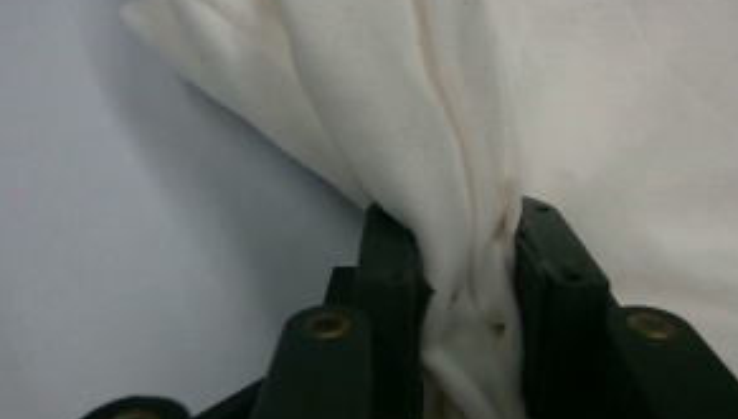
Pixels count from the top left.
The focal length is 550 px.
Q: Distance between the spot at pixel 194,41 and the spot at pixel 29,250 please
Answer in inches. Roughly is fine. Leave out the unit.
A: 2
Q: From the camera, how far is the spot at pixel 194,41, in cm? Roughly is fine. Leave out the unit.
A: 9
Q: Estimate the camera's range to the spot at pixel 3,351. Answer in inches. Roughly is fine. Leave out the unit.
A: 4
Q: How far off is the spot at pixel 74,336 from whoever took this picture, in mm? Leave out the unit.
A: 99
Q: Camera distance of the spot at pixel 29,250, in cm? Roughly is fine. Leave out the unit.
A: 10
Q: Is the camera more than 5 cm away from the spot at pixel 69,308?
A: Yep.
